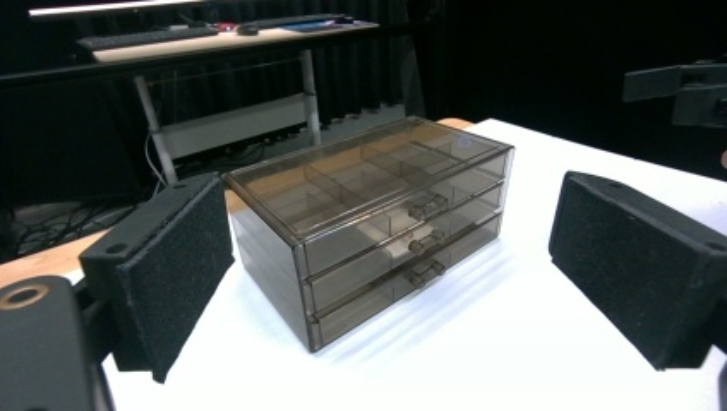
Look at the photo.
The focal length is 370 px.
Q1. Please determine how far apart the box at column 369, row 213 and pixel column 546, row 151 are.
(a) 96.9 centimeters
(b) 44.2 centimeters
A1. (b) 44.2 centimeters

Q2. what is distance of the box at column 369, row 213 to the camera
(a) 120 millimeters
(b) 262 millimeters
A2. (b) 262 millimeters

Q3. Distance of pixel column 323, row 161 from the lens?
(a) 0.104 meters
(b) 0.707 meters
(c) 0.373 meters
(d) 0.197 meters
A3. (c) 0.373 meters

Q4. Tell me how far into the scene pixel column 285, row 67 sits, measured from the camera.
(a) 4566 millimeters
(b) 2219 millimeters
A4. (b) 2219 millimeters

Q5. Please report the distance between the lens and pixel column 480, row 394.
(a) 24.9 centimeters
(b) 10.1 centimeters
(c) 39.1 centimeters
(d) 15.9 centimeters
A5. (a) 24.9 centimeters

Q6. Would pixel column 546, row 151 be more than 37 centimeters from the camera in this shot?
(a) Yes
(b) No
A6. (a) Yes

